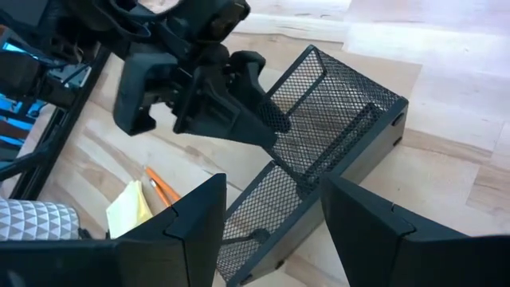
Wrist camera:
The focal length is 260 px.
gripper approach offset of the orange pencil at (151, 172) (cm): 29.0
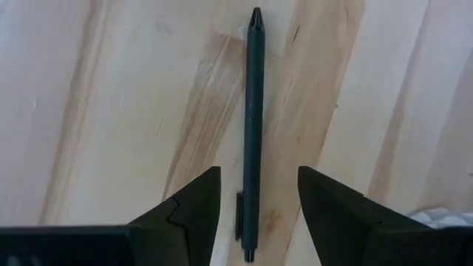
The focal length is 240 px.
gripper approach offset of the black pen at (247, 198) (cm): 2.2
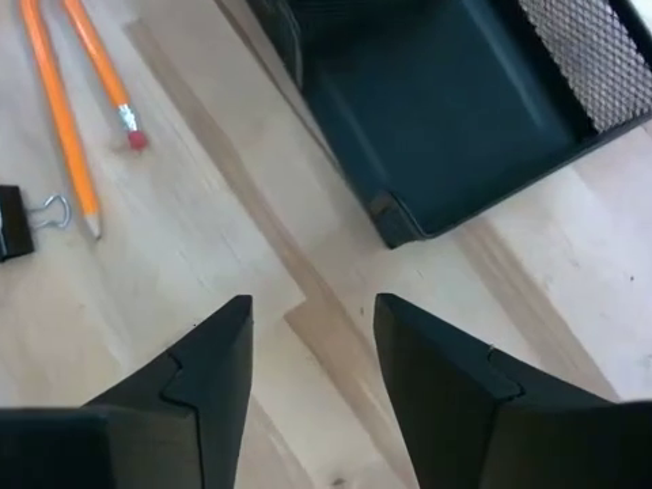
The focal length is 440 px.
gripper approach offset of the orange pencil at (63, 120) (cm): 11.6
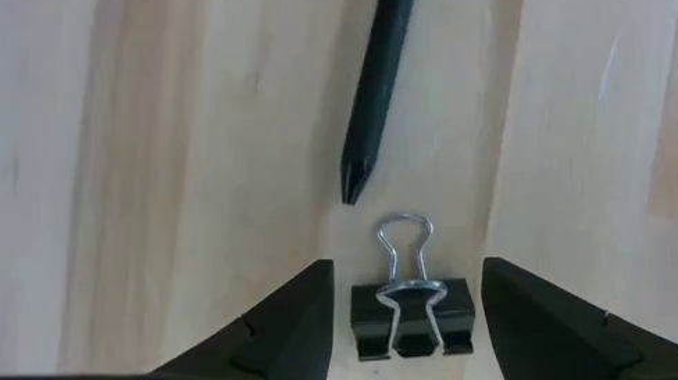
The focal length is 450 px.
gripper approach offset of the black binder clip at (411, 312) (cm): 1.0
